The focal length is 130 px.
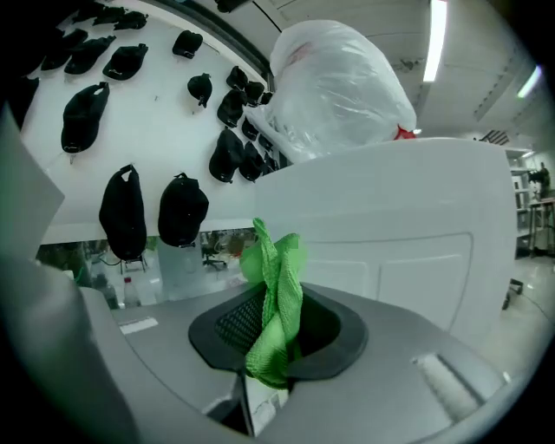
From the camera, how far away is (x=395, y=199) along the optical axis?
0.075 meters

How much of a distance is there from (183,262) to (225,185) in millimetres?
413

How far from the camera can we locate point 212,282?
24.43 inches

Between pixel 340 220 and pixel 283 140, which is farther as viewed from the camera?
pixel 283 140

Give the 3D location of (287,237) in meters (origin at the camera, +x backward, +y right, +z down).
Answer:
(-0.116, 0.007, 0.016)

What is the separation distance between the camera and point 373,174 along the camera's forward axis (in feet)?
0.270

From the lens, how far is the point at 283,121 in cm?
15.7

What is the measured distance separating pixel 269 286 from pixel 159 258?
60.7 centimetres

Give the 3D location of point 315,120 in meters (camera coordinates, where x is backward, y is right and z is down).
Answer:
(-0.144, 0.046, -0.127)

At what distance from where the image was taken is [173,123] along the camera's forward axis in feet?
1.180

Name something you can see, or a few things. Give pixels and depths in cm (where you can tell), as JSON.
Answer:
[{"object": "white water dispenser", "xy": [408, 226]}, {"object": "green cloth", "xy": [276, 311], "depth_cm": 7.9}]

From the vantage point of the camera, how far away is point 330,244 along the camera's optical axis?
10.1 centimetres

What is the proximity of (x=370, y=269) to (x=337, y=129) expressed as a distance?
15.9cm

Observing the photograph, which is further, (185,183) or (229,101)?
(229,101)

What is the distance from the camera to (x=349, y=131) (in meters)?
0.133

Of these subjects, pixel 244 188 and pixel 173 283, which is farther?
pixel 244 188

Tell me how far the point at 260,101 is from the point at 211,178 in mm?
771

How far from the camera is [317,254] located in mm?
107
